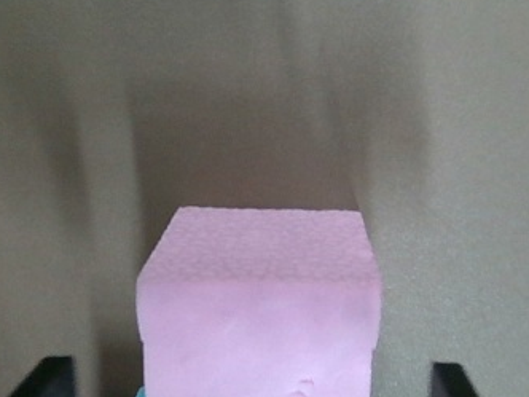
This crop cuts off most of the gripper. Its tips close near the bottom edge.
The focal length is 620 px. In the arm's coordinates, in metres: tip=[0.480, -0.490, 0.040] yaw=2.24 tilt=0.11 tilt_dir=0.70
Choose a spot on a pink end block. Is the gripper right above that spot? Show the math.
Pink end block: at (257, 378)
Where the gripper would land: (254, 394)
Error right in the picture ≈ 0.002 m
Error up in the picture ≈ 0.015 m
Picture right, in the arm's axes = (cos(yaw), sin(yaw)) = (cos(2.24), sin(2.24)) = (-0.620, 0.784)
Picture up, in the arm's axes = (-sin(yaw), cos(yaw)) = (-0.784, -0.620)
Move = error right * picture right + error up * picture up = 0.002 * (-0.620, 0.784) + 0.015 * (-0.784, -0.620) = (-0.013, -0.008) m
Goal = tip + move = (0.480, -0.490) + (-0.013, -0.008) = (0.467, -0.498) m
Distance to move = sqrt((-0.013)^2 + (-0.008)^2) = 0.015 m
Lined up (within 0.02 m)? 0.015 < 0.02, so yes
